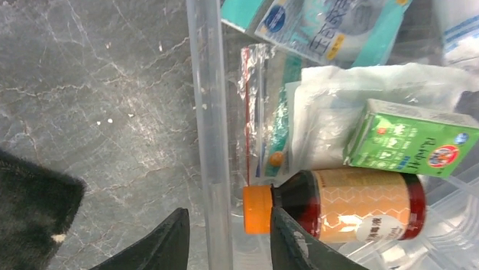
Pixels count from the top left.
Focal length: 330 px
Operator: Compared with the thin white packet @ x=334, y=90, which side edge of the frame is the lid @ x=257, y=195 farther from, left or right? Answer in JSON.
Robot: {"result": "right"}
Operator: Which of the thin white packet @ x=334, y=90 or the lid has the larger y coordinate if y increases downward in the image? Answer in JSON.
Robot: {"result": "the lid"}
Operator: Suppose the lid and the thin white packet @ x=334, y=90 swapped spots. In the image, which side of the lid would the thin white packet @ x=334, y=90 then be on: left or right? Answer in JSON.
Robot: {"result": "left"}
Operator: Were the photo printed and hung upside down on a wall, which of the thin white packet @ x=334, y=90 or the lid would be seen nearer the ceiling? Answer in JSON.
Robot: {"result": "the lid"}
